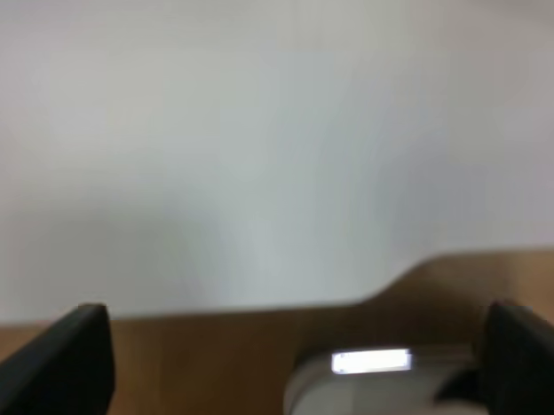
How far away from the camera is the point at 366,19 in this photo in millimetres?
306

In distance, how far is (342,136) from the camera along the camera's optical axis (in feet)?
0.99

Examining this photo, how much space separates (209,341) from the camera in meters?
0.29

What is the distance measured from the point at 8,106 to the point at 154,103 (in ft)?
0.25

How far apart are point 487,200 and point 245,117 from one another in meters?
0.14

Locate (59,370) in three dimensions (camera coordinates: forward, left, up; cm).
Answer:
(9.0, 3.6, -2.7)

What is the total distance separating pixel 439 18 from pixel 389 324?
17.5 cm

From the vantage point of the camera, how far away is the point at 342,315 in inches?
11.73

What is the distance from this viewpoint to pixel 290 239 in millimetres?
297

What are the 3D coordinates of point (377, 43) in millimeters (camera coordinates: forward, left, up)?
(306, -57, 93)

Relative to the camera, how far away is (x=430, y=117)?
1.007 feet

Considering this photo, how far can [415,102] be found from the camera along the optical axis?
0.31 meters

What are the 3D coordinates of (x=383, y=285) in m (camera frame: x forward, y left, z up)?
(0.300, -0.059, -0.043)

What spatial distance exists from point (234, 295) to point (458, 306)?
0.410 ft

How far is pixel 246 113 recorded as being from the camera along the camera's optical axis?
0.30m

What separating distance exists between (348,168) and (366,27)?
0.08m

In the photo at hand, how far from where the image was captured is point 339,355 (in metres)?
0.29
